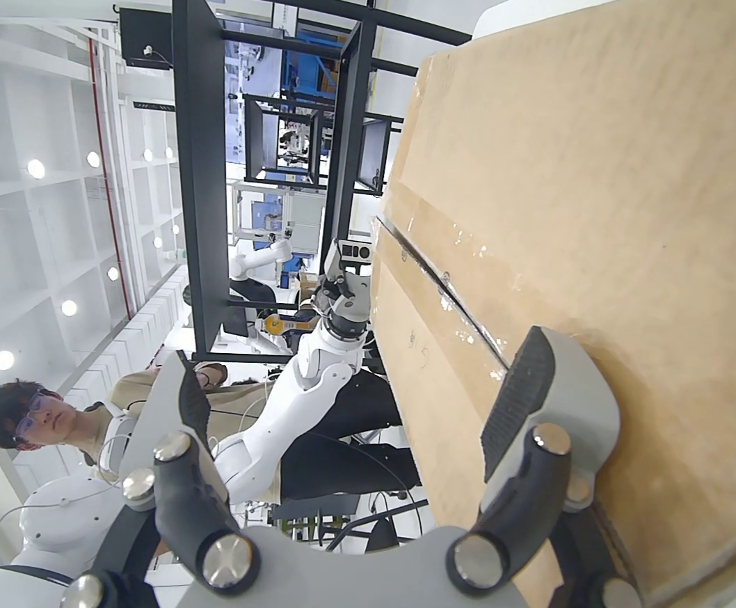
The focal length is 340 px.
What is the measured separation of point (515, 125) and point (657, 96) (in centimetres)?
5.9

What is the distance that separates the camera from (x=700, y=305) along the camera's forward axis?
6.3 cm

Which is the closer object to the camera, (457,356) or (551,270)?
(551,270)

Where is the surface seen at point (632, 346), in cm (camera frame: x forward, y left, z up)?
(7.7, -6.3, -1.0)

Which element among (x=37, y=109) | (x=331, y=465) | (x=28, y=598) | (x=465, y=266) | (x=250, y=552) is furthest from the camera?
(x=37, y=109)

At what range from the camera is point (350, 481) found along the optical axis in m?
0.931

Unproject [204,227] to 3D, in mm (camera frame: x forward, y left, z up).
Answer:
(742, 359, 166)

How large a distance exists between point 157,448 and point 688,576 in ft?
0.376

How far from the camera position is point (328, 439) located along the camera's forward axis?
95.9cm

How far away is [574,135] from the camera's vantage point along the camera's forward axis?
98mm

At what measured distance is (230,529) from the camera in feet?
0.206

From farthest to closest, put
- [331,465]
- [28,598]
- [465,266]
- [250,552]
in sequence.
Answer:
[331,465], [28,598], [465,266], [250,552]

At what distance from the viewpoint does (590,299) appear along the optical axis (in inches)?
3.55

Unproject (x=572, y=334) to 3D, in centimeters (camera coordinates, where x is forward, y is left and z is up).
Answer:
(9.6, -5.9, -0.9)

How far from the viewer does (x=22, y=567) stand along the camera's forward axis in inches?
14.11

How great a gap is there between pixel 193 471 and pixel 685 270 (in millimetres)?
112

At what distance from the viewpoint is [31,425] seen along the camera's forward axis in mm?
894

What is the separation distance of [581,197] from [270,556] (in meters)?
0.115

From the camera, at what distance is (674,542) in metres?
0.061

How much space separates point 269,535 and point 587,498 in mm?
67

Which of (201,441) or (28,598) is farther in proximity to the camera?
(28,598)

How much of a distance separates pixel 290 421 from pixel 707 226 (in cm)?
59.2

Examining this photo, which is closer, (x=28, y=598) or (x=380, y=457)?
(x=28, y=598)
